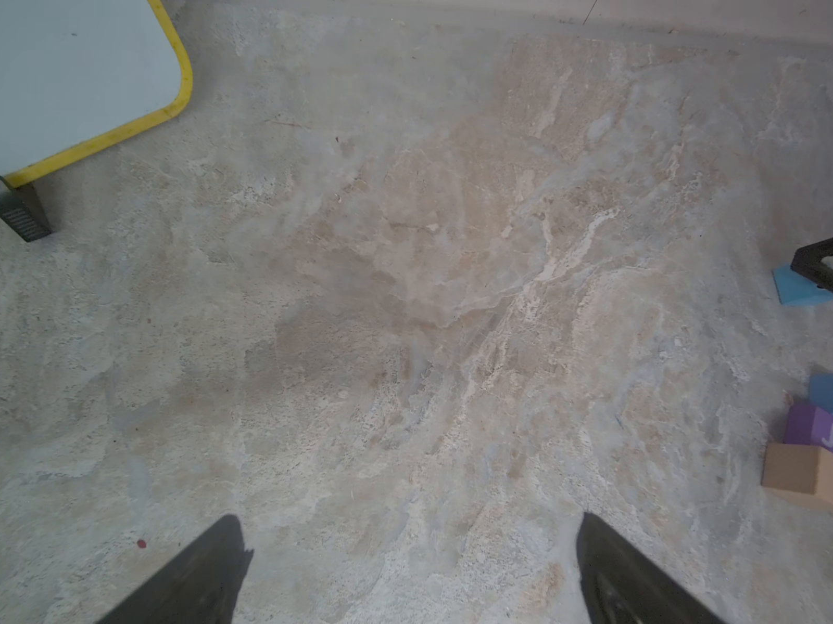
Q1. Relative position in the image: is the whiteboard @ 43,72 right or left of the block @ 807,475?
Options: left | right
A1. left

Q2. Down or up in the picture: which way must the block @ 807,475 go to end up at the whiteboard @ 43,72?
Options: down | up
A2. up

